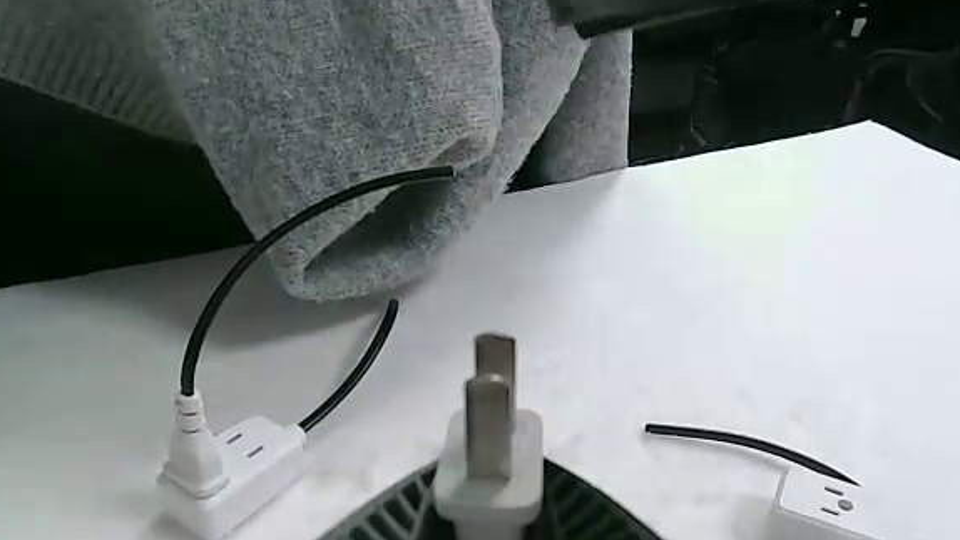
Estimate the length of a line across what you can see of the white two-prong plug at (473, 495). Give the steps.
Real size ≈ 1.6 cm
Edge pixels: (433, 494), (540, 499)
Apparent size = √((540 - 433)² + (499 - 494)²) = 107 px
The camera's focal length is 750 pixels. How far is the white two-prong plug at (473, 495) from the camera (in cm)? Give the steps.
Distance from the camera = focal length × real size / apparent size = 750 × 1.6 / 107 = 11.2 cm
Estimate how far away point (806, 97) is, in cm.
169.9
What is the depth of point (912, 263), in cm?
48.0
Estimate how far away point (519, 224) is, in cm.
50.7
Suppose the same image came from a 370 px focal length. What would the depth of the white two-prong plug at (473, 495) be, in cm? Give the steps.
Distance from the camera = focal length × real size / apparent size = 370 × 1.6 / 107 = 5.5 cm
